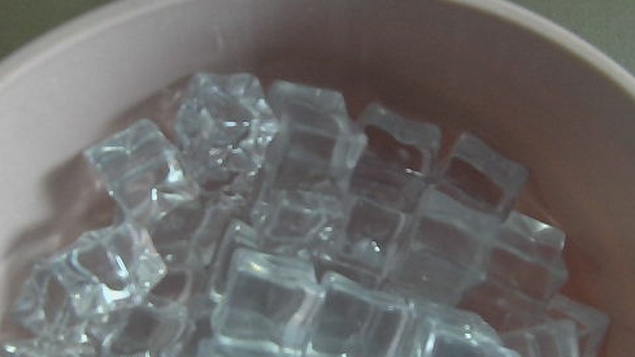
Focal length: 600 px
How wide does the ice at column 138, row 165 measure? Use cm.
2.0 cm.
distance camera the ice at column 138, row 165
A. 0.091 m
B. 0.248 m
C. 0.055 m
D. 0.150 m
D
